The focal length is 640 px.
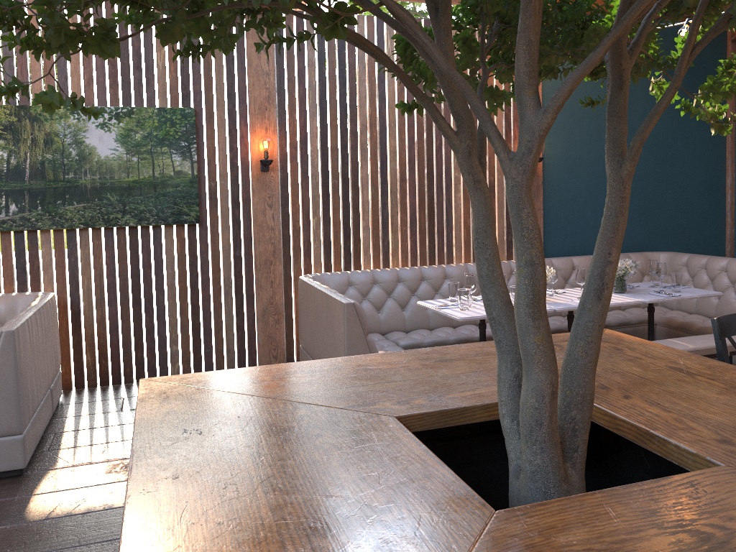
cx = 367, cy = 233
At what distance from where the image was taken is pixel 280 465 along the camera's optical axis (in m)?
1.34

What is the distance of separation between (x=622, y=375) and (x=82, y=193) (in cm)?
458

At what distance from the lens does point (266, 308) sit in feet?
18.9

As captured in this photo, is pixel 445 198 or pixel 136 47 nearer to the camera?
pixel 136 47

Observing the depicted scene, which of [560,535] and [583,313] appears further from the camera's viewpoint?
[583,313]

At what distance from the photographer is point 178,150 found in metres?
5.41

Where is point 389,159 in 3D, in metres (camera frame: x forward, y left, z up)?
(6.08, -0.20, 0.70)

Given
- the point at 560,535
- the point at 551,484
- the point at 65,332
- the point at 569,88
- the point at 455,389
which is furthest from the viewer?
the point at 65,332

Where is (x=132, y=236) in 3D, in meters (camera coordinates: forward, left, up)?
(5.40, 2.00, -0.03)

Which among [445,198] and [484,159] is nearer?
[484,159]

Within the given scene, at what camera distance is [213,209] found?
559cm

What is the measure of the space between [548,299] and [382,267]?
1.64m

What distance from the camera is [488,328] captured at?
5813 mm

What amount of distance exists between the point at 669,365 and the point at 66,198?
4.69 m

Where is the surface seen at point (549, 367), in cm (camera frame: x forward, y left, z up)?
(134, -38, -28)

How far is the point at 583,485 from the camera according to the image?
1424 millimetres

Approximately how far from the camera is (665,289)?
18.1ft

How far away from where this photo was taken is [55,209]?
5.14 metres

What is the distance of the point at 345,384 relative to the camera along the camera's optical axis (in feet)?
6.21

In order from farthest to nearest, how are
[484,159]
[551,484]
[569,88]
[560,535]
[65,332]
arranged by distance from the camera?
[65,332] > [484,159] > [551,484] > [569,88] > [560,535]

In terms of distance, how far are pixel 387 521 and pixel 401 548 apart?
0.09 m

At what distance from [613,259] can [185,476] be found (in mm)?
1034

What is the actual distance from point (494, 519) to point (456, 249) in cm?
529
